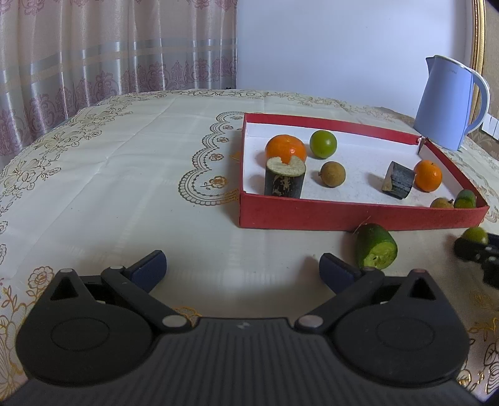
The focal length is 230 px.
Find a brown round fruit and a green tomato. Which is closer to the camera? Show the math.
Brown round fruit: at (333, 174), depth ≈ 21.3 cm
Green tomato: at (323, 141), depth ≈ 25.4 cm
Compare the depths: 21.3 < 25.4
Answer: brown round fruit
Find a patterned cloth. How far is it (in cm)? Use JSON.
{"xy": [141, 174], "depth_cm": 23.6}
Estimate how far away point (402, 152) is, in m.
0.312
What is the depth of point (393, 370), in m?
0.034
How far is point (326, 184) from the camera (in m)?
0.222
